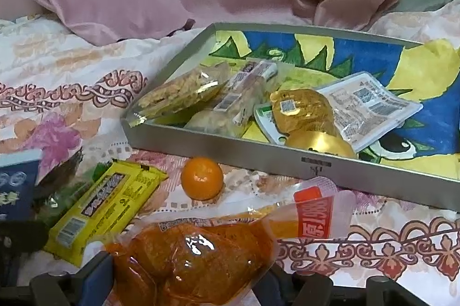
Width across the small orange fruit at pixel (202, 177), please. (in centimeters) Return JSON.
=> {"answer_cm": 3.4}
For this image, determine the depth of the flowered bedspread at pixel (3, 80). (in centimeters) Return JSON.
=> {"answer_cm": 44.9}
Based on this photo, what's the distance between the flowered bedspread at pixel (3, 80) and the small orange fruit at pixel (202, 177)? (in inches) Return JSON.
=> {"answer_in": 14.4}
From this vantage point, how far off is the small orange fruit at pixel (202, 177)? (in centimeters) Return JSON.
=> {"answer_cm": 26.5}
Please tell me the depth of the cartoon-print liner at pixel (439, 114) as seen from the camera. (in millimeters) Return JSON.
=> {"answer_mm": 286}
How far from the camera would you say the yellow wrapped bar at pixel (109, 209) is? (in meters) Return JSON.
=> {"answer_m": 0.263}
